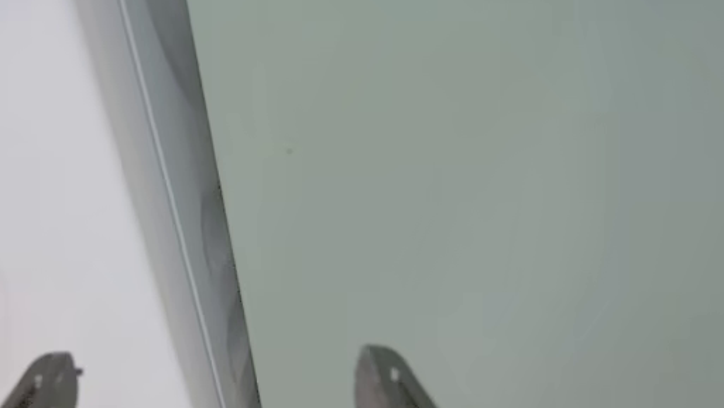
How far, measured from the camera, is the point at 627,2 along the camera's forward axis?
270 millimetres

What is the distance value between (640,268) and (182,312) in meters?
0.213

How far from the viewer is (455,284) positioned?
0.336 meters

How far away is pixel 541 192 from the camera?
0.312 meters

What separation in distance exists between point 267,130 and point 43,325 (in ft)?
0.532

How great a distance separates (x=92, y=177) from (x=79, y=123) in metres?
0.026

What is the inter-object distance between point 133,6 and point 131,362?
188mm

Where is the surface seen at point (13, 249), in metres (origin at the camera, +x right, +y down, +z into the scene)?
(-0.164, 0.021, 0.303)

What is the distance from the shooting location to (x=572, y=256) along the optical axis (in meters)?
0.332

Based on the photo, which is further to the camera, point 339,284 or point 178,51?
point 339,284

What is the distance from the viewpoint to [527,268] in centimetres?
33.4

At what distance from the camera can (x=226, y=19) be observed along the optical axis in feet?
0.849

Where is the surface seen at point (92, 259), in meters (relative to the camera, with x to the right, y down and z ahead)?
(-0.126, 0.026, 0.309)

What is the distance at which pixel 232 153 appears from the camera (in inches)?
11.41

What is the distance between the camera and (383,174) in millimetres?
301

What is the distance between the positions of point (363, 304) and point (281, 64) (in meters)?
0.128

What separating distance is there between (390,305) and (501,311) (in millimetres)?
52

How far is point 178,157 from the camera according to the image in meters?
0.303

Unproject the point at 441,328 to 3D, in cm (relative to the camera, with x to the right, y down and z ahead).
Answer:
(3.7, 6.2, 35.2)
